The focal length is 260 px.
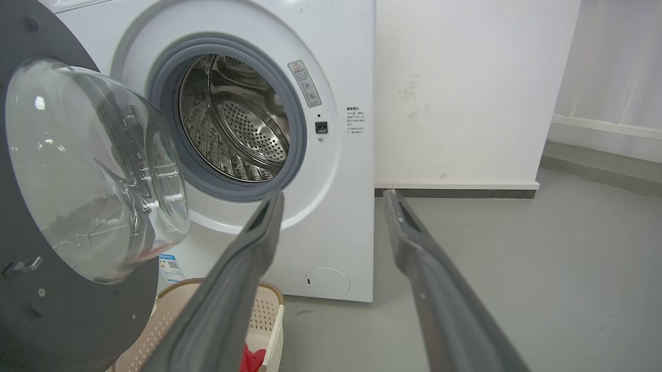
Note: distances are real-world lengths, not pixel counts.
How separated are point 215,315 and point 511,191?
128.7 cm

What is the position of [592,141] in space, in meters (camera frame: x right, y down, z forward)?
(1.360, -0.208, 1.256)

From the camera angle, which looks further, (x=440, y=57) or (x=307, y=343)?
(x=440, y=57)

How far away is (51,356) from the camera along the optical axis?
0.697 feet

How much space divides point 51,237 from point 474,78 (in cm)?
112.3

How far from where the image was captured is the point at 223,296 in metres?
0.065

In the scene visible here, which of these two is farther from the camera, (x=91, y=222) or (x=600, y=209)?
(x=600, y=209)

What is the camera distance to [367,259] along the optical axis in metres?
0.586

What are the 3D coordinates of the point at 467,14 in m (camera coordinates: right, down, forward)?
(0.455, -0.554, 0.822)

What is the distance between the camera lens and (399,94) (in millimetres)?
969

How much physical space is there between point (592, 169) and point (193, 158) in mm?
1686

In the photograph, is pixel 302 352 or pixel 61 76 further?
pixel 302 352

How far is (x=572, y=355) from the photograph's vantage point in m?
0.517

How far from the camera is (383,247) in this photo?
0.872m

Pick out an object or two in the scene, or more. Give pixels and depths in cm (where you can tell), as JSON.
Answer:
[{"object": "machine", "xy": [351, 206], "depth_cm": 52.4}, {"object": "door", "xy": [31, 290]}]

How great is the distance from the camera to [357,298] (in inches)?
25.79

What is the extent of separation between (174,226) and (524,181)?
49.12 inches

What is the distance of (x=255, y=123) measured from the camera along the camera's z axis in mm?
891
